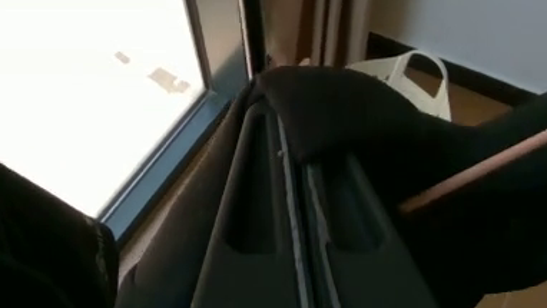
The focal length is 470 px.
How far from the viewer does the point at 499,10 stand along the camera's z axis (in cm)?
128.1

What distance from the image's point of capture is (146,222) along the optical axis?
140.0 cm

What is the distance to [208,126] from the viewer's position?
1512 millimetres

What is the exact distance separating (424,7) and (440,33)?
104 millimetres

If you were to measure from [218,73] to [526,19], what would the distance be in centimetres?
89.1

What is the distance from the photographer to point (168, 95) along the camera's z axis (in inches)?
56.60

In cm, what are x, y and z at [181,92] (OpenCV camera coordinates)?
(-30.3, -20.0, 148.5)

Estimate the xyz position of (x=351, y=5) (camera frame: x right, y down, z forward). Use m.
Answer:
(0.221, -0.425, 1.308)

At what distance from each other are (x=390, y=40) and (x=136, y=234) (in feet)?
3.39

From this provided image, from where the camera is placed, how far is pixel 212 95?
1566 mm

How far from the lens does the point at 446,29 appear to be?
1415mm

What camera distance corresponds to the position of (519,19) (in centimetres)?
127.2

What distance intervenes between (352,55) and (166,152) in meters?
0.68

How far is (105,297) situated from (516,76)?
1351 millimetres

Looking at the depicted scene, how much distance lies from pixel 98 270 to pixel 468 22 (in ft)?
4.06

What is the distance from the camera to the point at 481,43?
139.5 centimetres

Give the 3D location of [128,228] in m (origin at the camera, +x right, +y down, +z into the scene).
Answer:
(-0.435, 0.223, 1.368)

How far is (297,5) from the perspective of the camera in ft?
4.12
